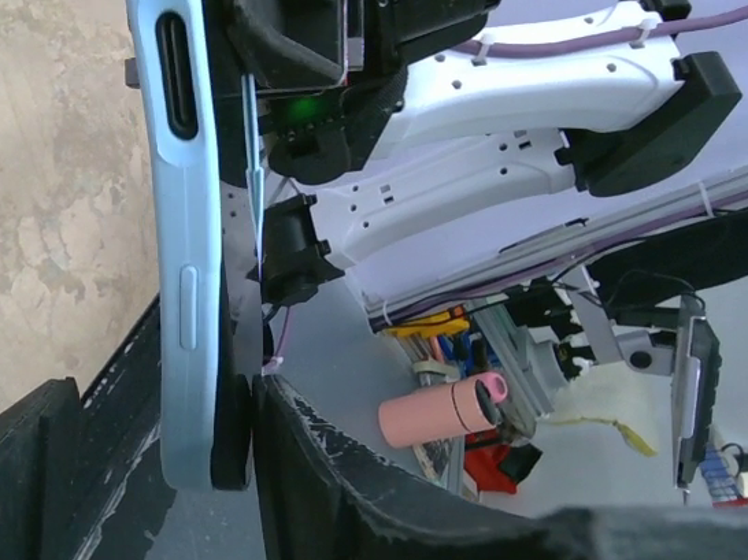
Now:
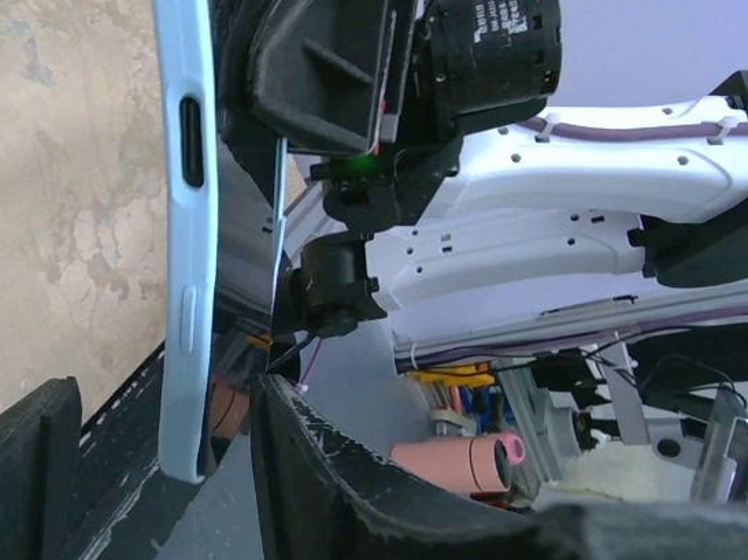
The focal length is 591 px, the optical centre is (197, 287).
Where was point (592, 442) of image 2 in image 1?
[576, 370]
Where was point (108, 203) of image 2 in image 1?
[50, 207]
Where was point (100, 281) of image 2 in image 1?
[53, 285]
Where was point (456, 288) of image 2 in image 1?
[404, 234]
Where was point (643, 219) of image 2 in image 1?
[569, 137]
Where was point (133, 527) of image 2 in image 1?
[124, 521]
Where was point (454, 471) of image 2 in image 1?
[440, 417]
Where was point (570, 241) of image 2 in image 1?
[503, 171]
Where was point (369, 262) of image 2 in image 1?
[316, 225]
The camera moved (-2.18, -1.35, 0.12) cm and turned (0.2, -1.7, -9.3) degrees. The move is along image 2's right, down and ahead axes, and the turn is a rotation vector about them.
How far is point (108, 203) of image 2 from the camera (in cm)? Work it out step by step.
In image 1: (50, 207)
Lens distortion: small
Corrected for the turn = (50, 207) rotated by (-0.2, 1.7, 9.3) degrees = (83, 188)
Shift in x = 83 - 108 = -25 px
Pixels from centre = 83 - 197 = -114 px
Depth = (focal length * move right - pixels from centre * move ahead) / shift = (591 * (-2.18) - (-114) * 0.12) / (-25) = (-1288.38 - (-13.68)) / (-25) = -1274.7 / (-25) = 51.0 cm
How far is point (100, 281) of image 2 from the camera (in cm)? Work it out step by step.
In image 1: (53, 285)
Lens distortion: small
Corrected for the turn = (53, 285) rotated by (-0.2, 1.7, 9.3) degrees = (73, 265)
Shift in x = 73 - 100 = -27 px
Pixels from centre = 73 - 197 = -124 px
Depth = (focal length * move right - pixels from centre * move ahead) / shift = (591 * (-2.18) - (-124) * 0.12) / (-27) = (-1288.38 - (-14.88)) / (-27) = -1273.5 / (-27) = 47.2 cm
